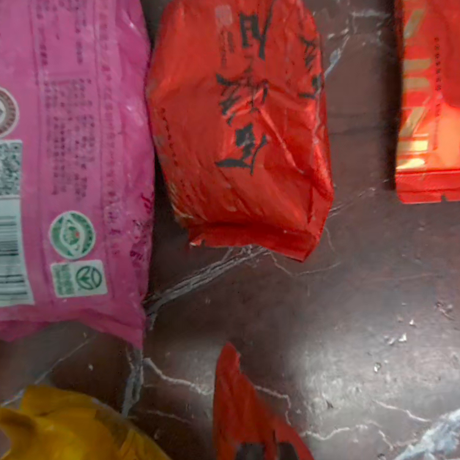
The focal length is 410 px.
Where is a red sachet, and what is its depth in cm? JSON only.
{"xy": [234, 81], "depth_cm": 12.5}
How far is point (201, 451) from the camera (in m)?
0.16
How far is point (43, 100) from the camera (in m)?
0.13
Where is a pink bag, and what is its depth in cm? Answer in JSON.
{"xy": [38, 66], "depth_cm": 12.8}
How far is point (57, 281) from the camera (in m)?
0.13
